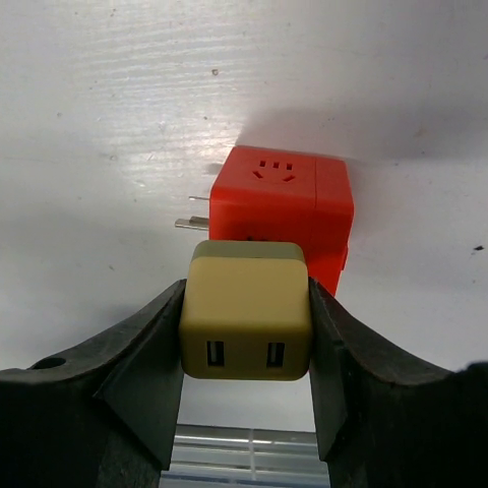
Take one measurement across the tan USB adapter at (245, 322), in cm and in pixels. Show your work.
Real size ≈ 4.8 cm
Endpoints: (244, 380), (248, 242)
Size in pixels = √((248 − 244)² + (380 − 242)²) = 138 px
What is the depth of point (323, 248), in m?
0.17
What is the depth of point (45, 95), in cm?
20.5
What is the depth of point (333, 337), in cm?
9.3
